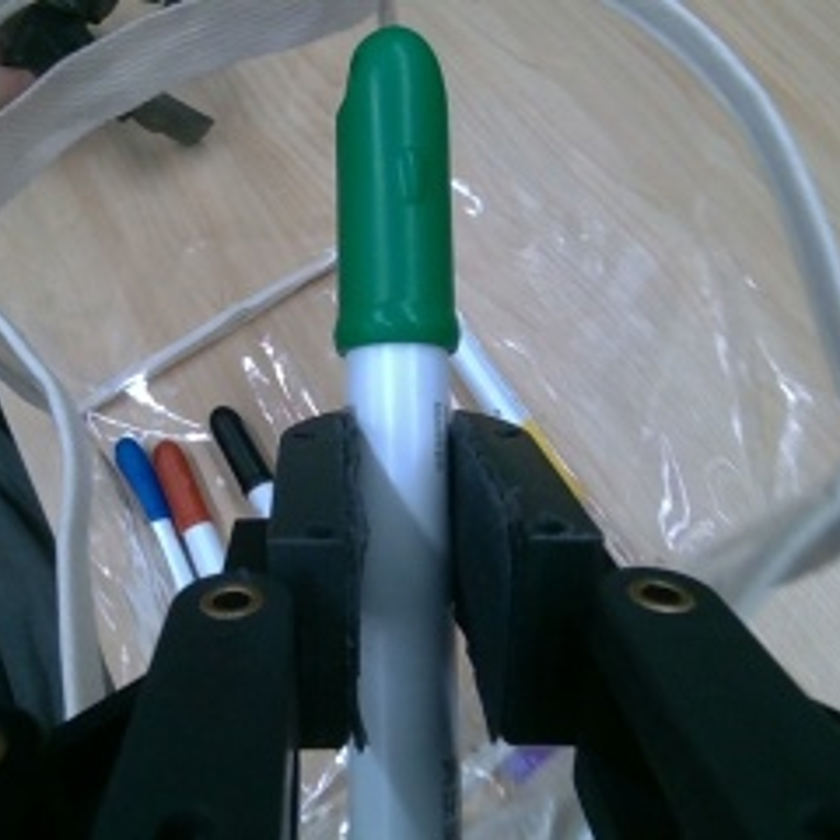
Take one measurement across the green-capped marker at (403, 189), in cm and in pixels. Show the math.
Real size ≈ 1.7 cm
Edge pixels: (337, 189), (449, 189)
Apparent size = 449 - 337 = 112 px
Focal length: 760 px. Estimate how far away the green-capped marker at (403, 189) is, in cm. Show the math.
Distance from the camera = focal length × real size / apparent size = 760 × 1.7 / 112 = 11.5 cm
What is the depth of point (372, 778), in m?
0.093
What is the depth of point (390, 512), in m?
0.099
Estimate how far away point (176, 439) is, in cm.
37.4
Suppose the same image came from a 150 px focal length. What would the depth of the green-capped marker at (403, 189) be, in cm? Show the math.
Distance from the camera = focal length × real size / apparent size = 150 × 1.7 / 112 = 2.3 cm
